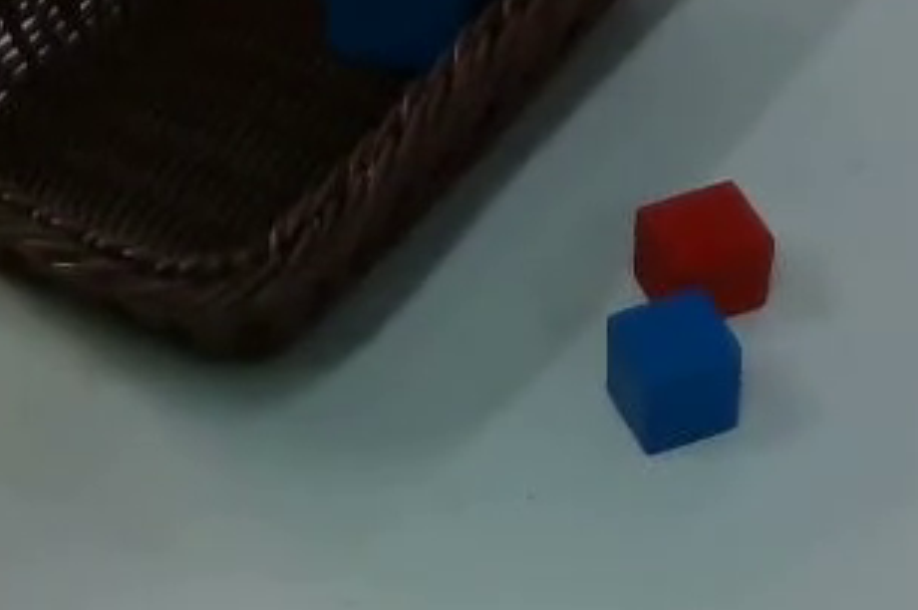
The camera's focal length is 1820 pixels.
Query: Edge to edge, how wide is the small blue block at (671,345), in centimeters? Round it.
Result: It measures about 4 centimeters.
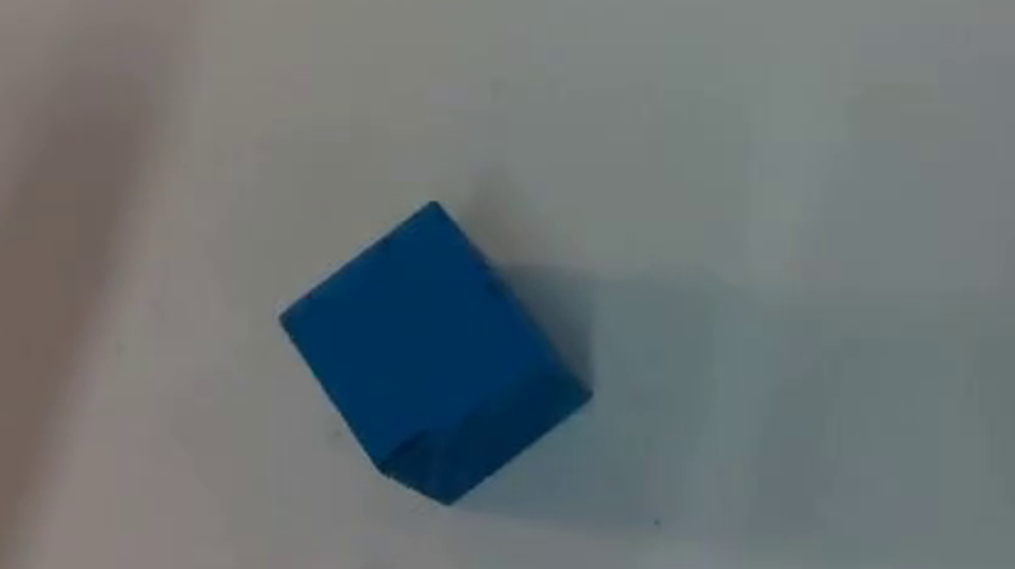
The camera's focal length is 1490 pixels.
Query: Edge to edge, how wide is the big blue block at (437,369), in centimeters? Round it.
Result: It measures about 5 centimeters.
